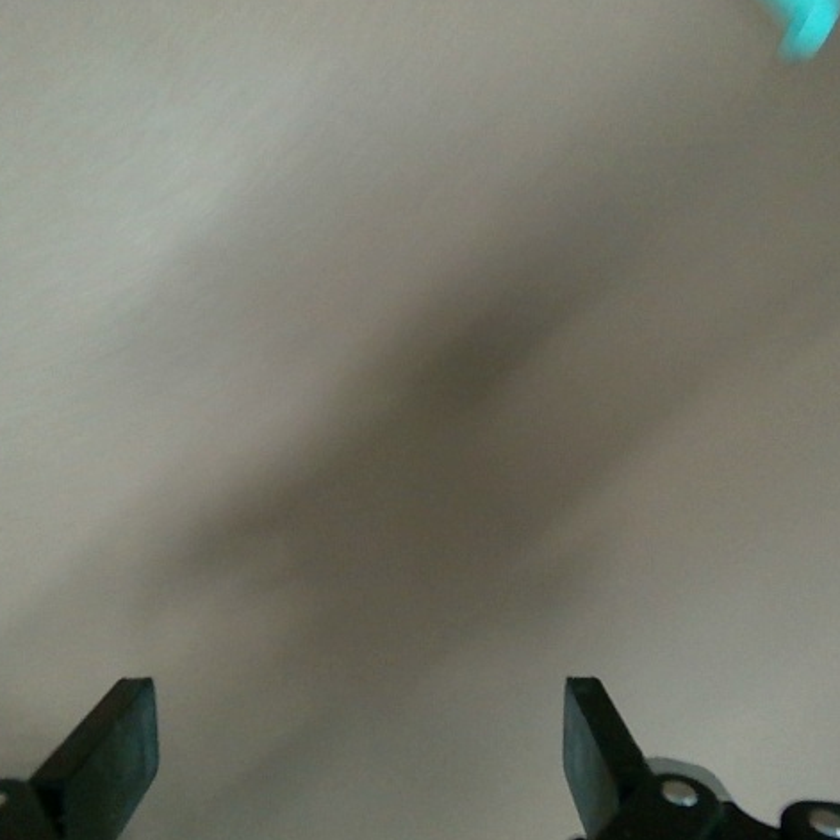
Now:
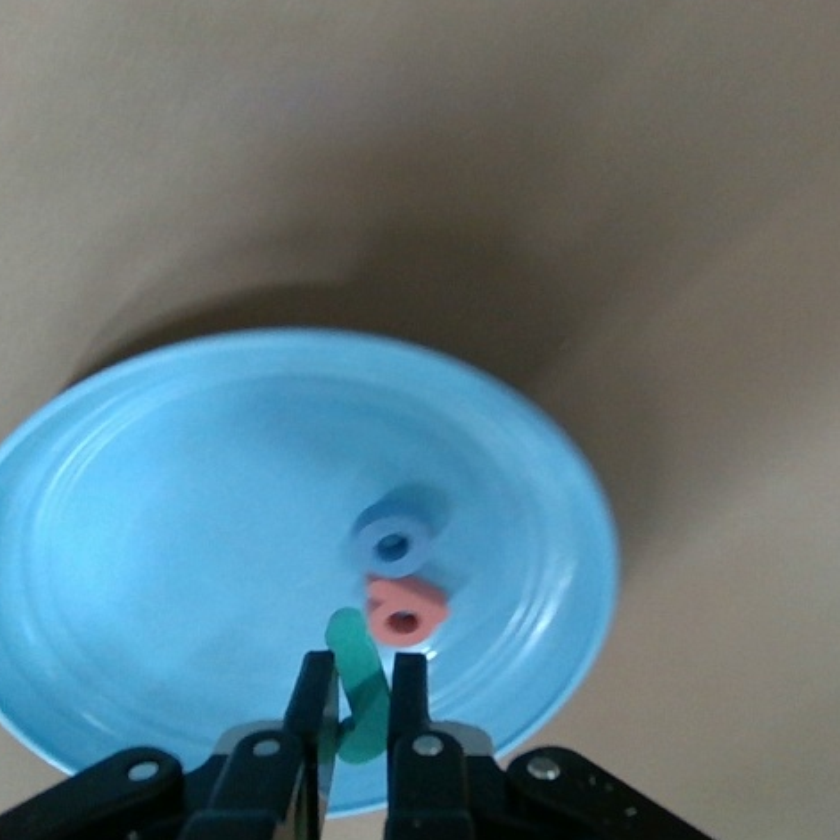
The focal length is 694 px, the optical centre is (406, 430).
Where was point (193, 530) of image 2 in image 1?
out of view
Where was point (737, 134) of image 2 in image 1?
[127, 608]
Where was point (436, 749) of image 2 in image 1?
on the gripper
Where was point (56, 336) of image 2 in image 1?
out of view
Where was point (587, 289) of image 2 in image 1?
[13, 712]
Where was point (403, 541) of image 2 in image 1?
out of view
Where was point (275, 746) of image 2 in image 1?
on the gripper
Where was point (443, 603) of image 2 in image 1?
out of view
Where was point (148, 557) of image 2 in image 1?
out of view
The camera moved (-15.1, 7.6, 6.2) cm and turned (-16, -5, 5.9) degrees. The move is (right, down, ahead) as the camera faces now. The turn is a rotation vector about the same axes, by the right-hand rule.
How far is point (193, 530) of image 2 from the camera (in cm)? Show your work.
Match in image 1: out of view, so can't triangulate
Depth by eye ~ 21.1 cm
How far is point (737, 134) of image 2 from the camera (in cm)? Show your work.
Match in image 1: (127, 608)
Lens distortion: small
With the camera's turn undone = (127, 608) rotated by (16, 5, -5.9) degrees = (212, 431)
Parallax in x = 212 - 737 = -525 px
Pixels from centre = 212 - 406 = -194 px
Depth = (focal length * move right - pixels from centre * move ahead) / parallax = (694 * (-15.1) - (-194) * 6.2) / (-525) = (-10479.4 - (-1202.8)) / (-525) = -9276.6 / (-525) = 17.7 cm
